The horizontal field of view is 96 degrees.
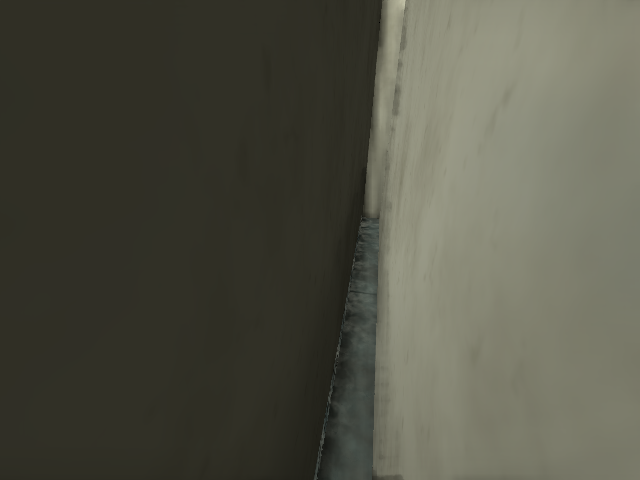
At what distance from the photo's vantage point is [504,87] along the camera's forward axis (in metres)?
0.131

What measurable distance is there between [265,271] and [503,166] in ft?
0.378

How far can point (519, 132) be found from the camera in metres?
0.113

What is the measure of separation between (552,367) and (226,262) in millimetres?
102

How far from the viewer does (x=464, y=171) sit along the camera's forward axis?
177mm

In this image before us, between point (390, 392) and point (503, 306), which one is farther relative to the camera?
point (390, 392)

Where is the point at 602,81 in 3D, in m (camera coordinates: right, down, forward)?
(0.071, -0.040, 0.073)

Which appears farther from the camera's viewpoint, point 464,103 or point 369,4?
point 369,4

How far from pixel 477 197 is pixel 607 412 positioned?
0.109 meters

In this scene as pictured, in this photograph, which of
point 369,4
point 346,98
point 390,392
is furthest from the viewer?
point 369,4

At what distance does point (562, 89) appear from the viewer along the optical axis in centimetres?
8.9

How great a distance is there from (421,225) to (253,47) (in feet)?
0.807

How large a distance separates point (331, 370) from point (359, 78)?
578mm

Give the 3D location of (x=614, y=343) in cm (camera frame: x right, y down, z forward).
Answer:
(6.2, 2.2, 6.2)

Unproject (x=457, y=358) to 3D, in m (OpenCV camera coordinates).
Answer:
(0.074, 0.063, 0.155)

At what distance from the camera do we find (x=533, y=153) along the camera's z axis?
0.101m

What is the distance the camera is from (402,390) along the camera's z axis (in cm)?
31.5

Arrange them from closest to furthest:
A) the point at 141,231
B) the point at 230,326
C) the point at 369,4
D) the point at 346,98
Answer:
the point at 141,231
the point at 230,326
the point at 346,98
the point at 369,4

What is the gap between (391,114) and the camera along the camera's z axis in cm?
146.4

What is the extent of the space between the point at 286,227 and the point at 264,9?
0.098m

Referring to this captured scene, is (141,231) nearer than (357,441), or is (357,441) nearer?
(141,231)

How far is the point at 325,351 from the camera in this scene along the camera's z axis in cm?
44.7

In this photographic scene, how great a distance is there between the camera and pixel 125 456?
0.205 feet
